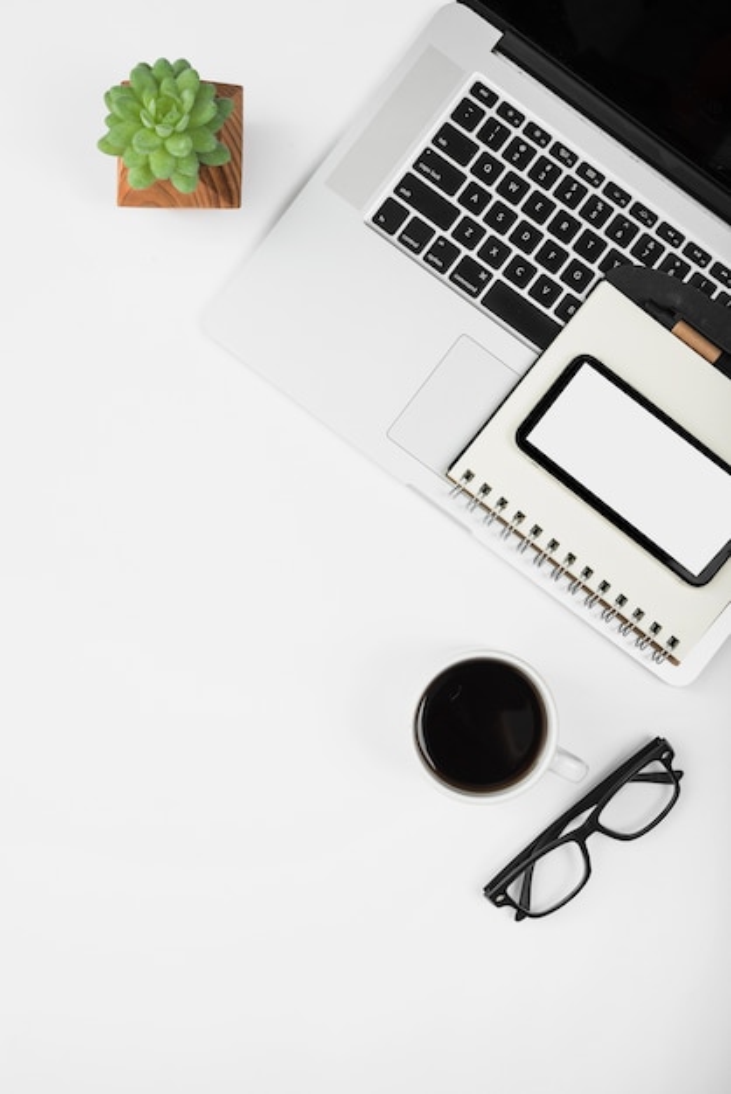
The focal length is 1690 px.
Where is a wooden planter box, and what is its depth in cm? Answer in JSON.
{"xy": [208, 177], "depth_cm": 98.7}
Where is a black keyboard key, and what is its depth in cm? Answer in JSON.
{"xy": [520, 315], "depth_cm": 100.0}
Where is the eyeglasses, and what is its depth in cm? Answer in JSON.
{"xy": [576, 825], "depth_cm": 102.6}
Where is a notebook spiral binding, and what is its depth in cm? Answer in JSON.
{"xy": [565, 568], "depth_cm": 99.4}
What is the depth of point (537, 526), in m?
0.992
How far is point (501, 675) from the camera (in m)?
0.988
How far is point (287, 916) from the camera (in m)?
1.018
